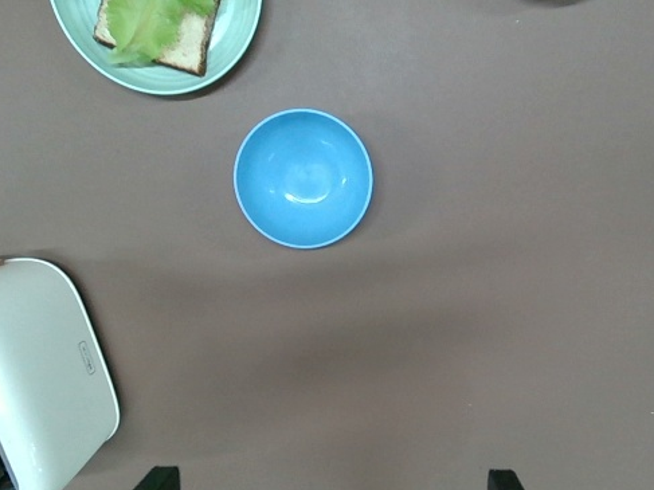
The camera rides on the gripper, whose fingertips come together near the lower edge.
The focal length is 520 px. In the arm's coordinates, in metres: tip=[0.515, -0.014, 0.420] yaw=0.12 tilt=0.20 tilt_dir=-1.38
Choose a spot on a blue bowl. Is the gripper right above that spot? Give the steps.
Blue bowl: at (304, 180)
Where the gripper would land: (353, 230)
Gap right in the image ≈ -0.050 m
Gap up in the image ≈ 0.055 m
Image right, in the arm's axes = (cos(yaw), sin(yaw)) = (cos(0.12), sin(0.12)) = (0.993, 0.120)
Image up, in the arm's axes = (-sin(yaw), cos(yaw)) = (-0.120, 0.993)
Move = gap right × image right + gap up × image up = -0.050 × (0.993, 0.120) + 0.055 × (-0.120, 0.993) = (-0.056, 0.049) m
New position = tip + move = (0.515, -0.014) + (-0.056, 0.049) = (0.459, 0.035) m
Distance to move = √((-0.056)² + 0.049²) = 0.074 m
Lined up (within 0.02 m)? 0.074 ≥ 0.02, so no
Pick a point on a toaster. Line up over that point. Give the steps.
Toaster: at (26, 402)
Where the gripper would land: (353, 230)
Gap right in the image ≈ -0.296 m
Gap up in the image ≈ -0.120 m
Image right, in the arm's axes = (cos(yaw), sin(yaw)) = (cos(0.12), sin(0.12)) = (0.993, 0.120)
Image up, in the arm's axes = (-sin(yaw), cos(yaw)) = (-0.120, 0.993)
Move = gap right × image right + gap up × image up = -0.296 × (0.993, 0.120) + (-0.120) × (-0.120, 0.993) = (-0.280, -0.155) m
New position = tip + move = (0.515, -0.014) + (-0.280, -0.155) = (0.235, -0.169) m
Distance to move = √((-0.280)² + (-0.155)²) = 0.320 m
Lined up already (within 0.02 m)? 0.320 ≥ 0.02, so no
